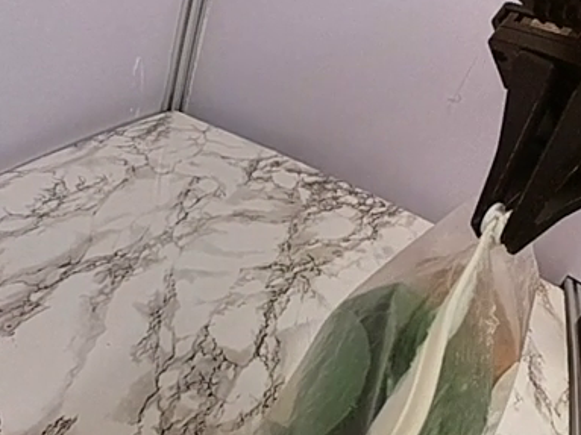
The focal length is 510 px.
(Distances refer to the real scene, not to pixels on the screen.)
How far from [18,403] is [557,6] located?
39.2 cm

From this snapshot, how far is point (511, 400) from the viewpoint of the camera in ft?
1.472

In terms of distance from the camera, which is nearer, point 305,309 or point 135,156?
point 305,309

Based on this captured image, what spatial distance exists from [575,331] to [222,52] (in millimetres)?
694

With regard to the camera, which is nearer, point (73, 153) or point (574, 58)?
point (574, 58)

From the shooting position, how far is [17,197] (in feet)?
1.752

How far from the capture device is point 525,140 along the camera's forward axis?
19.5cm

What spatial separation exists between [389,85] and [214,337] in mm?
482

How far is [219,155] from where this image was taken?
2.475 ft

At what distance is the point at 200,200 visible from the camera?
24.59 inches

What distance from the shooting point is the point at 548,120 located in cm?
19.6

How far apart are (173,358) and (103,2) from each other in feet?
1.668

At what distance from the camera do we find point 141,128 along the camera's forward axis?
2.528 feet

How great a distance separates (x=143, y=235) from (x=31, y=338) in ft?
0.609

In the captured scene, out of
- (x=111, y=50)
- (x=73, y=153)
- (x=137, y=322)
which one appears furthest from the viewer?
(x=111, y=50)

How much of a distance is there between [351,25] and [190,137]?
0.298 m

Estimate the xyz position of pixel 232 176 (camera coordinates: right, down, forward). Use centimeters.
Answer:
(-7.9, -5.6, 70.1)

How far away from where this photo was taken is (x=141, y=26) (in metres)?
0.740

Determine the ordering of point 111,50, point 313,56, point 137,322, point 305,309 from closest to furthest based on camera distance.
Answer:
point 137,322 → point 305,309 → point 111,50 → point 313,56

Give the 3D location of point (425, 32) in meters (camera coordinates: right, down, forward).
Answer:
(0.190, -0.270, 0.691)

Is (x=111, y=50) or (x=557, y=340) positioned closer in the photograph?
(x=557, y=340)

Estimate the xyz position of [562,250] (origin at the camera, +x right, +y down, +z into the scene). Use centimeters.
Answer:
(42.1, 4.3, 71.9)

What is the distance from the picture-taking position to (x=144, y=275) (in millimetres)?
478
